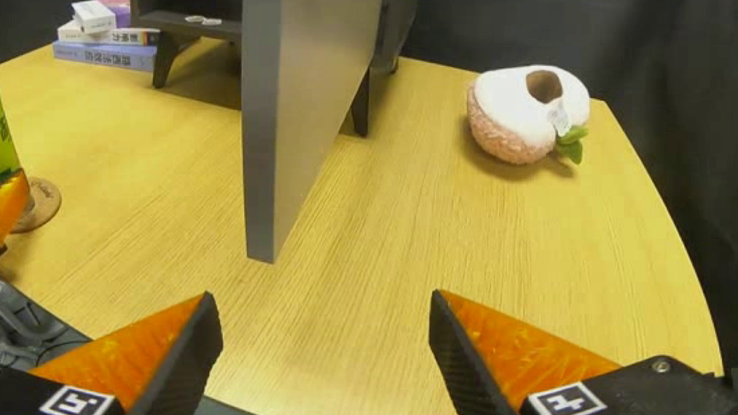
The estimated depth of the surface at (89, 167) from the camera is 0.412 m.
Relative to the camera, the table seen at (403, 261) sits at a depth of 0.395 m.
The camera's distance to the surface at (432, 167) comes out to 0.518 m.
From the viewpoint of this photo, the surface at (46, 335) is 0.826 m away.
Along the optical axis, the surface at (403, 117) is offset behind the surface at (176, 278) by 0.268 m.
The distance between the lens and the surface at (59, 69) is 0.566 m.
